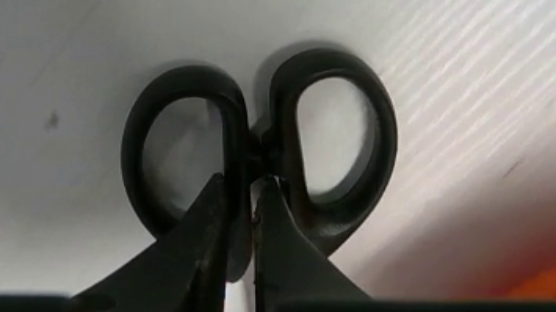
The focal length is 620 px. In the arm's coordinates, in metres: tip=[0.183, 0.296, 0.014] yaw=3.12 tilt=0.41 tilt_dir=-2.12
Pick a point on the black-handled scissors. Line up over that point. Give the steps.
Black-handled scissors: pixel (271, 154)
Spot straight below the gripper: (241, 179)
Gap right in the picture ≈ 0.006 m
Gap up in the picture ≈ 0.010 m
Picture right, in the arm's axes = (cos(yaw), sin(yaw)) = (cos(3.12), sin(3.12)) = (-1.000, 0.022)
Picture up, in the arm's axes = (-sin(yaw), cos(yaw)) = (-0.022, -1.000)
Move = gap right × picture right + gap up × picture up = 0.006 × (-1.000, 0.022) + 0.010 × (-0.022, -1.000) = (-0.006, -0.010) m
Goal = tip + move = (0.183, 0.296) + (-0.006, -0.010) = (0.177, 0.286) m
Distance to move = √((-0.006)² + (-0.010)²) = 0.012 m
Lined up before the move (within 0.02 m)? 0.012 < 0.02, so yes
